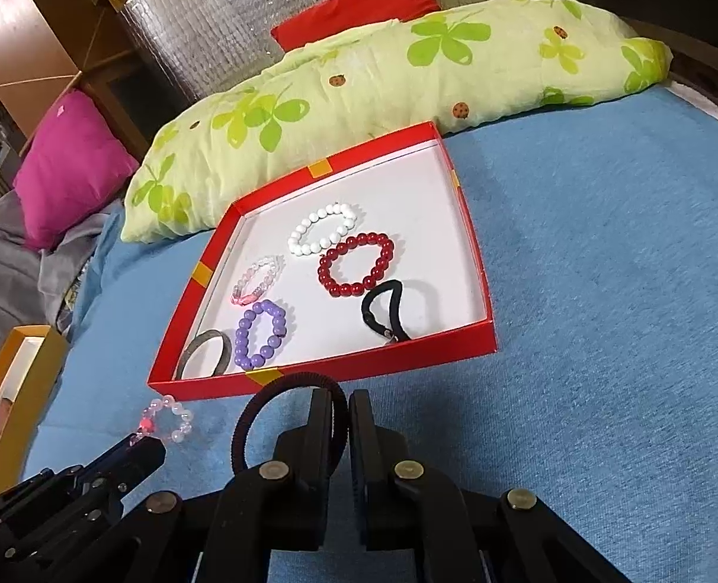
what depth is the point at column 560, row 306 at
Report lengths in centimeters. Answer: The camera is 19.5 centimeters from the point at column 560, row 306.
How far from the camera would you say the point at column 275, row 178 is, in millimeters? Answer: The depth is 429 millimeters.
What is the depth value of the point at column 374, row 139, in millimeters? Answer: About 376 millimeters.
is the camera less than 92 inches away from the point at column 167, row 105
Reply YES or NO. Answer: YES.
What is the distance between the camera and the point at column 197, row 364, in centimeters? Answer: 29.5 centimeters, roughly.
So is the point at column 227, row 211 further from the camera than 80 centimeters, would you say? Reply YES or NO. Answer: NO.
